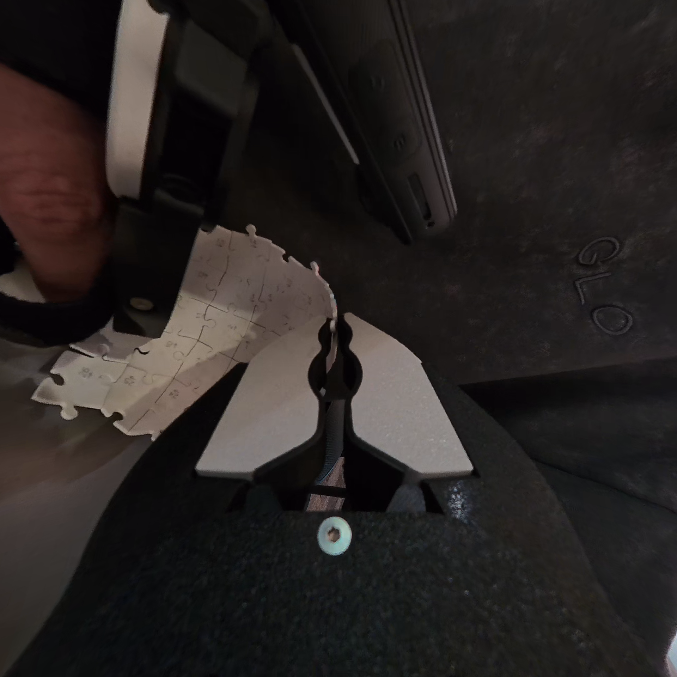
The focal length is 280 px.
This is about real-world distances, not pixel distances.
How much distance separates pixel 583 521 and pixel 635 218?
0.224 m

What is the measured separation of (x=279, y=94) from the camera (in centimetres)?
18.3

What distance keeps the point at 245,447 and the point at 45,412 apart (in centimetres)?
11.8

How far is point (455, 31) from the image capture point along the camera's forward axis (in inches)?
6.67

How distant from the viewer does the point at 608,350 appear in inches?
8.42

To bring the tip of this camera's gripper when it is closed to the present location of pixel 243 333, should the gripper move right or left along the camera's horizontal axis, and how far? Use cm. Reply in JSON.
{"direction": "left", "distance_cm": 6.2}

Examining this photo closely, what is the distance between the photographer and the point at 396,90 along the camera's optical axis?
0.070 m

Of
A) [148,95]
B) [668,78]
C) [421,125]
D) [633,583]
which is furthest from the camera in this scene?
[633,583]

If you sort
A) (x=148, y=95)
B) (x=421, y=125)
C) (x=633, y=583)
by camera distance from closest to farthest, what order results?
(x=148, y=95) → (x=421, y=125) → (x=633, y=583)

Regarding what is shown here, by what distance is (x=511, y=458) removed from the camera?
6.6 centimetres

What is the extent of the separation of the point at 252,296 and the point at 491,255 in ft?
0.555

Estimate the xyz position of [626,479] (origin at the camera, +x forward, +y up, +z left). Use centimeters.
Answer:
(22.4, -11.1, -22.7)

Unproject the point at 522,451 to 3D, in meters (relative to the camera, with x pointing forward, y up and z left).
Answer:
(0.068, -0.027, -0.044)

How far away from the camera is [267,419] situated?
0.247ft

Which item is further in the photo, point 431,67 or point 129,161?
point 431,67

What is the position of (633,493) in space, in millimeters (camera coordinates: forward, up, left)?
(222, -121, -230)

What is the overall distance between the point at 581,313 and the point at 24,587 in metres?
0.338

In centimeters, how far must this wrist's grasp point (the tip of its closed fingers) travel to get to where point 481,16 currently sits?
19.6

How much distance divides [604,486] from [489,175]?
0.257 meters

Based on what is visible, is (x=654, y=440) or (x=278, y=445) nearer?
(x=278, y=445)

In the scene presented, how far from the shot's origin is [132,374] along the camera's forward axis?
0.507ft

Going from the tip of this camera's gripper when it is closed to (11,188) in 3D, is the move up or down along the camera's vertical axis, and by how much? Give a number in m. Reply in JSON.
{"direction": "up", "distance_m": 0.020}

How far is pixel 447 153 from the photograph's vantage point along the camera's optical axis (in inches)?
7.43

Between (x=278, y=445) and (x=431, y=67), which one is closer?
(x=278, y=445)

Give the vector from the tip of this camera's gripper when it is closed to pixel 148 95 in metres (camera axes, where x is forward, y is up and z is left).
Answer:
(-0.091, 0.034, 0.033)

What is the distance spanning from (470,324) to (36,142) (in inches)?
9.45

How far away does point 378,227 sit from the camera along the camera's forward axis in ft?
0.701
